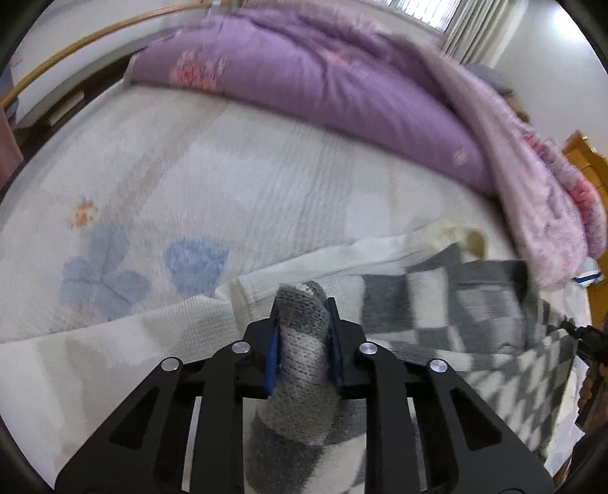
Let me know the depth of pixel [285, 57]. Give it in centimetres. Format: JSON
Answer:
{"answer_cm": 29.5}
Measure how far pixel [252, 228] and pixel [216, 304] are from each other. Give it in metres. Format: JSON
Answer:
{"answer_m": 0.086}
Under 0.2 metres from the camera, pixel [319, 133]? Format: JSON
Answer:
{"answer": false}
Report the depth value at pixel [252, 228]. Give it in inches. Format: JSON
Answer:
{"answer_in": 8.5}
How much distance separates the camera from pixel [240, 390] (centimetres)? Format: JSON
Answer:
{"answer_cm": 6.2}
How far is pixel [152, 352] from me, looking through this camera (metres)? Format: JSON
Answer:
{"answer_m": 0.119}
